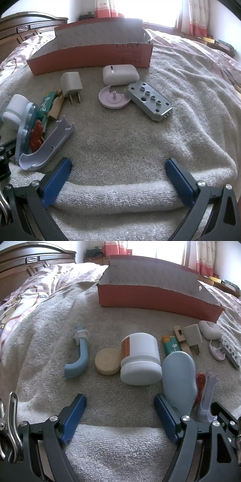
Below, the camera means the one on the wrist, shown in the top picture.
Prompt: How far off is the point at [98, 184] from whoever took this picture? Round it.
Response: about 4 inches

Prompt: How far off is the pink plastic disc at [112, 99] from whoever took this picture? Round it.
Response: about 6 inches

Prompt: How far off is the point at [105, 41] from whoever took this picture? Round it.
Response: about 11 inches

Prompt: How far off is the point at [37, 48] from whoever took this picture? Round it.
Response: about 18 inches

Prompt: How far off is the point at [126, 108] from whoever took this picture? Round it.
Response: about 6 inches

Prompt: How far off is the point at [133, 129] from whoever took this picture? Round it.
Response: about 5 inches

